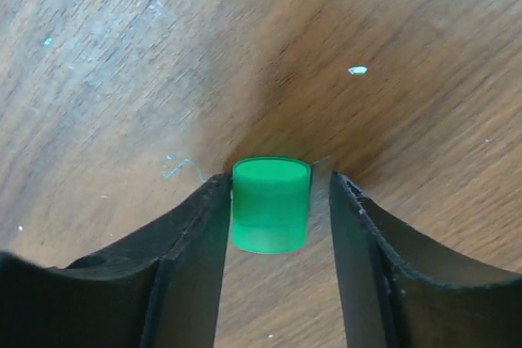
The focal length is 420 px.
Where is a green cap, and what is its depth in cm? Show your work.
Position in the image: (270, 186)
Opposite edges: (269, 253), (272, 157)
Apparent size = sqrt((272 - 269)**2 + (253 - 157)**2) = 96 px
True size ~ 3.4 cm
Distance from the camera = focal length * true size / apparent size = 420 * 3.4 / 96 = 14.9 cm
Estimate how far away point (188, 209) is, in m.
0.107
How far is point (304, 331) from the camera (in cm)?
19.0
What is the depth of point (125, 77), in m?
0.135
